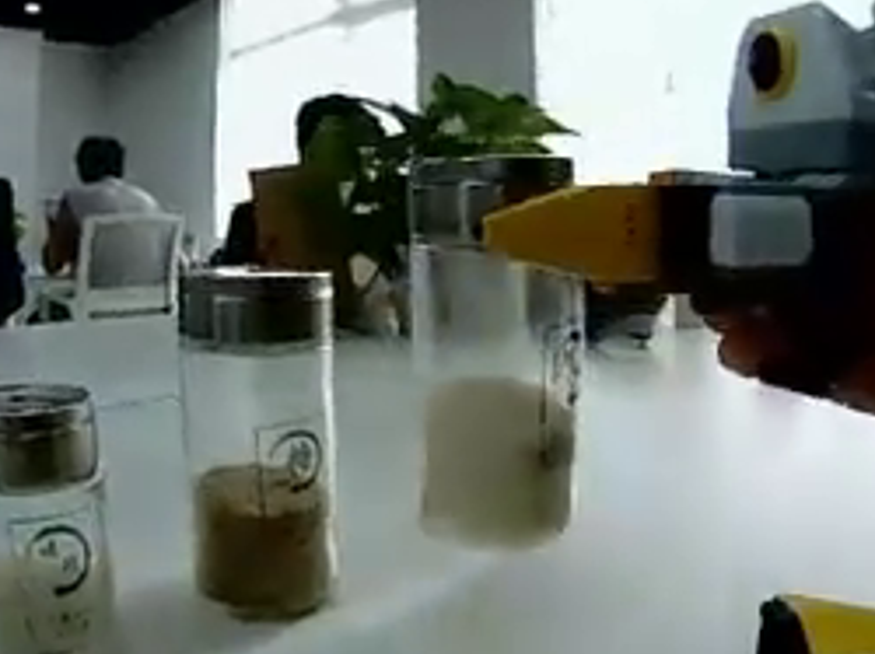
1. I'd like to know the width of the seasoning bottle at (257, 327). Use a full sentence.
The seasoning bottle at (257, 327) is approximately 5cm in width.
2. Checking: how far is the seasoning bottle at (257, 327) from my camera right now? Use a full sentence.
Measured from the camera, the seasoning bottle at (257, 327) is 23cm away.
